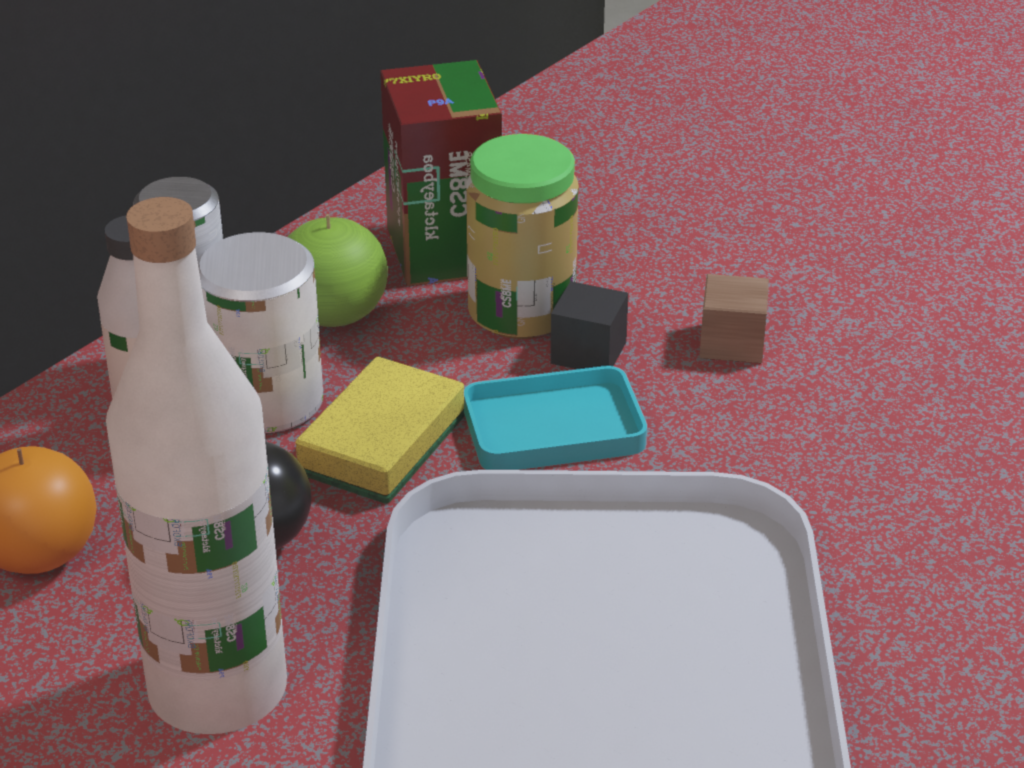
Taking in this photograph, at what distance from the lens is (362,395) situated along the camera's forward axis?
125.8 cm

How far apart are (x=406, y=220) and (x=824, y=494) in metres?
0.353

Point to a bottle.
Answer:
(194,496)

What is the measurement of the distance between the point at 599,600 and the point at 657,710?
0.298 ft

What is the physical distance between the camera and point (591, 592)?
1.148m

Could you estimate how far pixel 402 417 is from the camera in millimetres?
1239

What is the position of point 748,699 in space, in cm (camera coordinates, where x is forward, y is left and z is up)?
(107.9, -12.8, -17.1)

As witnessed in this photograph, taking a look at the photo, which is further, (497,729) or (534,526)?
(534,526)

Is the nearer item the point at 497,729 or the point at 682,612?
the point at 497,729

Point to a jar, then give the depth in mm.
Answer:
(520, 233), 1297 mm

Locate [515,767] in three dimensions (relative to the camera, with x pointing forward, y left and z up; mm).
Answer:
(1040, -2, -200)

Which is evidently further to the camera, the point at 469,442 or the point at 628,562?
the point at 469,442

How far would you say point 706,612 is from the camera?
3.721ft

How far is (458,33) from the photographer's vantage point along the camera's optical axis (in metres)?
2.003

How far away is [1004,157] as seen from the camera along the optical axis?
5.088ft

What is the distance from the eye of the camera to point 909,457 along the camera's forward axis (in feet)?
4.108

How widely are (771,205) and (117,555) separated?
58.1cm

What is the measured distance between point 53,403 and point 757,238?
51.7 cm

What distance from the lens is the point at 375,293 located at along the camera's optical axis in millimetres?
1342
